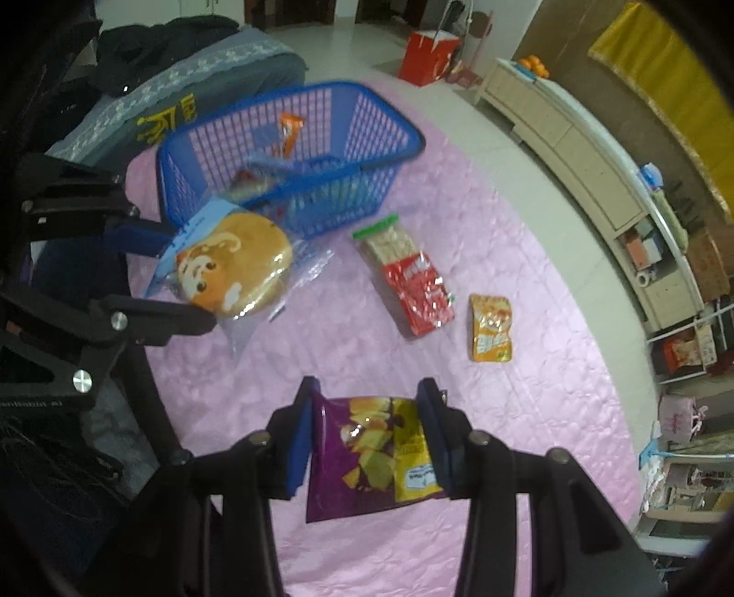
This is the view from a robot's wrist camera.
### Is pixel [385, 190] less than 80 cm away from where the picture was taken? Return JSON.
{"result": true}

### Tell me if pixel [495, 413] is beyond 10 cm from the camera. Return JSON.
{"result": true}

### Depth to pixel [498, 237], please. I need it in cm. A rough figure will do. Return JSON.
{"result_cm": 39}

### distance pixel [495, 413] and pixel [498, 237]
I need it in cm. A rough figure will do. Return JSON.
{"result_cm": 25}

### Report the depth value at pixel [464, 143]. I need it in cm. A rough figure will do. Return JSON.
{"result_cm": 114}

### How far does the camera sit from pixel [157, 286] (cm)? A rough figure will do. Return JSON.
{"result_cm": 10}

